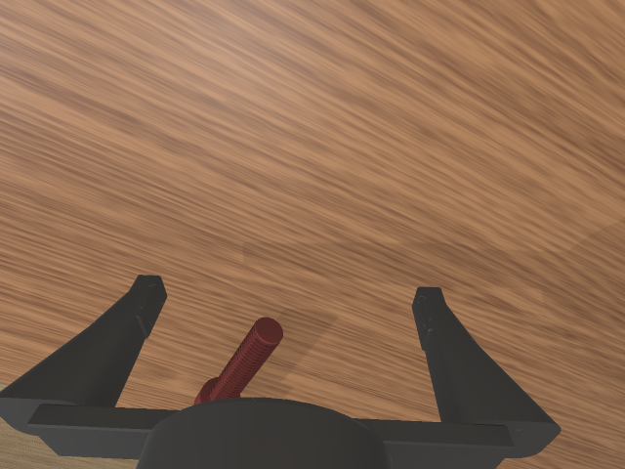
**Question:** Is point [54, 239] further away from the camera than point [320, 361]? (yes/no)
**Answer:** No

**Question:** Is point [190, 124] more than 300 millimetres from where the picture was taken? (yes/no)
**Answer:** No

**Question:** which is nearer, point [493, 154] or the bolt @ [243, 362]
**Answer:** Point [493, 154]

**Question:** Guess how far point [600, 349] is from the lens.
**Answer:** 199 millimetres

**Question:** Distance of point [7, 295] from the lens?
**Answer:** 183 millimetres

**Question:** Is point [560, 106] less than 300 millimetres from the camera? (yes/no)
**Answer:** Yes

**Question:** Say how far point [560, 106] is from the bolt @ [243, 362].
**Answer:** 171 millimetres

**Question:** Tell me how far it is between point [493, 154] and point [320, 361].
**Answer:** 144 millimetres

